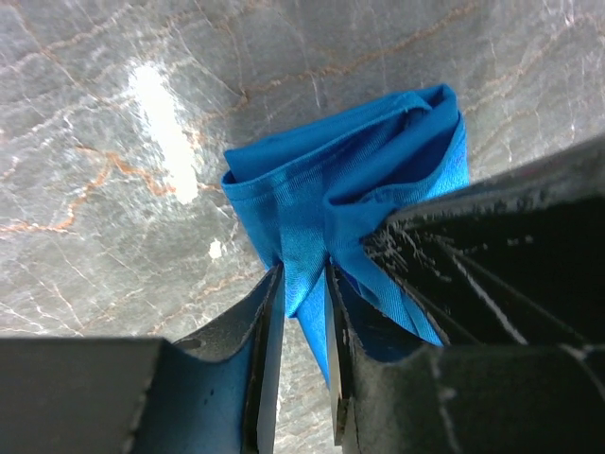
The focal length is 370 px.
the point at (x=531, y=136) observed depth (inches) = 6.0
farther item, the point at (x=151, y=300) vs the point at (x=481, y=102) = point at (x=151, y=300)
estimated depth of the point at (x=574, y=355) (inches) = 1.3
